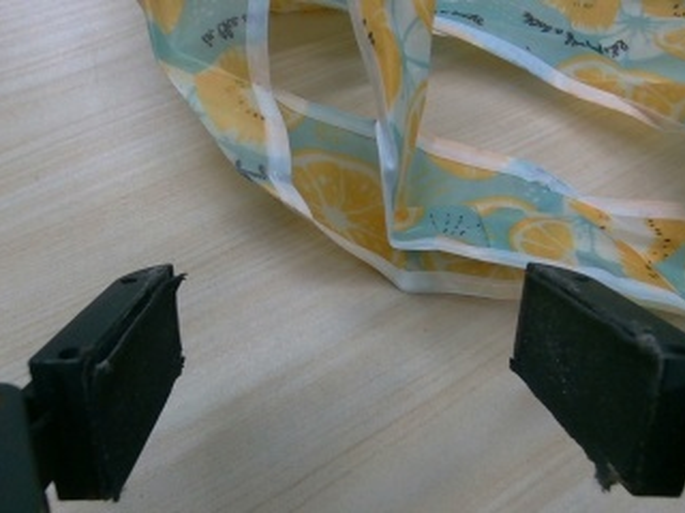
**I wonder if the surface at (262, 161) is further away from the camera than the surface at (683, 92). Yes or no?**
no

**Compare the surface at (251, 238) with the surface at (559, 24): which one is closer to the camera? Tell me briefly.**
The surface at (251, 238), by the look of it.

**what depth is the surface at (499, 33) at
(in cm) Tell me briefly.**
21.2 cm or so.

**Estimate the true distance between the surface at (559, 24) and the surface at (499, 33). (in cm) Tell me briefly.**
I'd say 3.1 cm.

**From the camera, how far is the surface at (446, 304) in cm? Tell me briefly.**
15.7 cm or so.

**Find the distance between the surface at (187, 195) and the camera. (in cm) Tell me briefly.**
That's 15.7 cm.

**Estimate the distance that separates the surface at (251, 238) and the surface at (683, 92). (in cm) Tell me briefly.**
Just about 18.8 cm.

